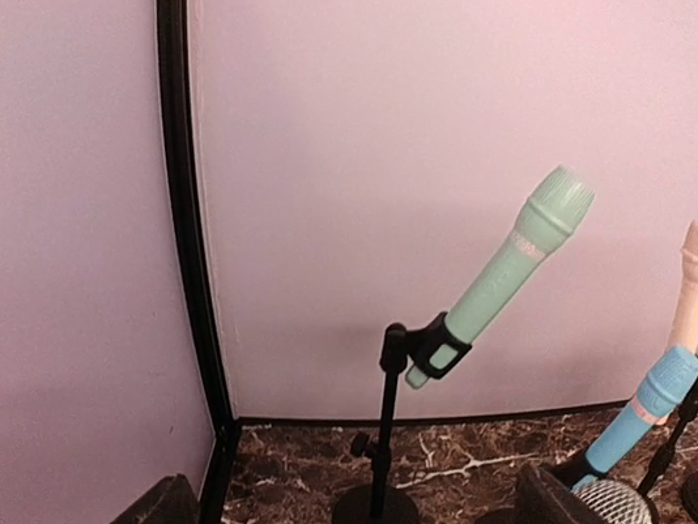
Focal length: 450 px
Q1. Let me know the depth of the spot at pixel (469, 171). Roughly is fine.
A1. ~55 cm

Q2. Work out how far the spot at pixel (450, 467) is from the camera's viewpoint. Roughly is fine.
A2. ~60 cm

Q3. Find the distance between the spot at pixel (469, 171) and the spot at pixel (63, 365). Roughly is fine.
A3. ~49 cm

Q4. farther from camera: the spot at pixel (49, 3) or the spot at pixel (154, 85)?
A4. the spot at pixel (154, 85)

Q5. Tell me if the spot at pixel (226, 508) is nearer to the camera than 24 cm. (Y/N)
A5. N

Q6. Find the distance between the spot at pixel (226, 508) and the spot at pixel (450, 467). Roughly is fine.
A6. ~32 cm

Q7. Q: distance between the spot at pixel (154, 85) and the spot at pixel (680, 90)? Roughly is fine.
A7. ~70 cm

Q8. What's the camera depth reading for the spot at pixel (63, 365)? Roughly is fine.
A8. ~29 cm

